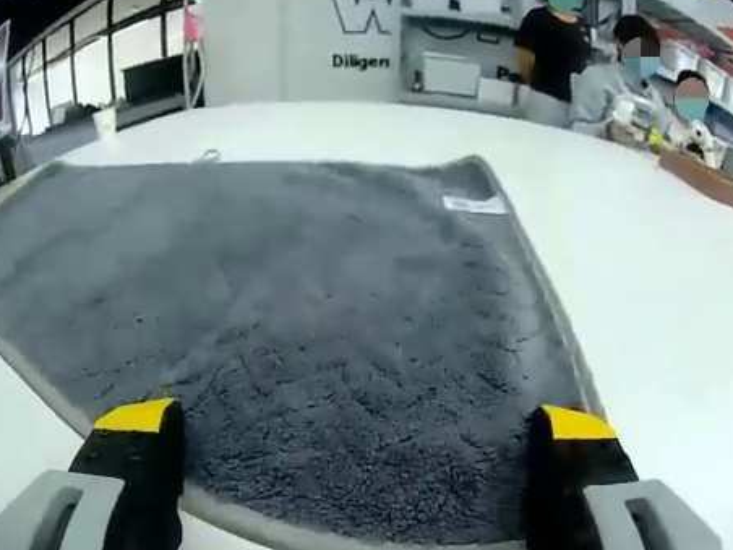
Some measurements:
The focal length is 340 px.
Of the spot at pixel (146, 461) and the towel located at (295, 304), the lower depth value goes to the spot at pixel (146, 461).
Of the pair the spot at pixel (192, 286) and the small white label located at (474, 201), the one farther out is the small white label located at (474, 201).
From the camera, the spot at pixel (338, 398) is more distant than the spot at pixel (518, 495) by 3.6 cm.
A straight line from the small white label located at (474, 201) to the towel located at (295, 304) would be 19.0 cm long.
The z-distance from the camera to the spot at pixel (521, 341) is 14.5 cm.
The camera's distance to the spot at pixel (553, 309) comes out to 16.7 cm.
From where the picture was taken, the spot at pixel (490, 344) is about 14.3 cm away.
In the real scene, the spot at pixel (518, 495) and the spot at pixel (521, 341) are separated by 7.5 cm, point to point.
